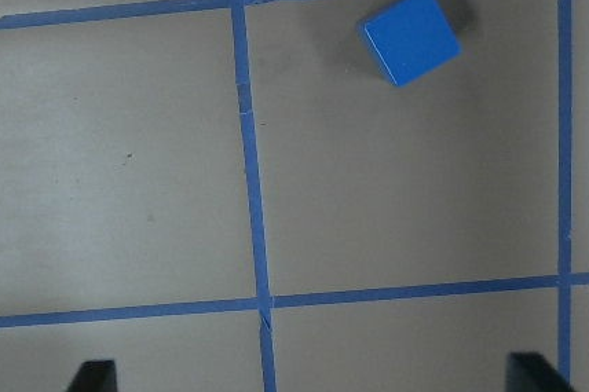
Operator: What translation, sideways and vertical only, points the jaws at the blue block?
A: right 0.088 m, then up 0.094 m B: left 0.088 m, then down 0.094 m C: left 0.088 m, then up 0.094 m D: right 0.088 m, then down 0.094 m
Robot: A
Operator: Along the gripper's forward direction, how far do the fingertips have left to the blue block?
A: 0.276 m B: 0.421 m C: 0.181 m
Robot: A
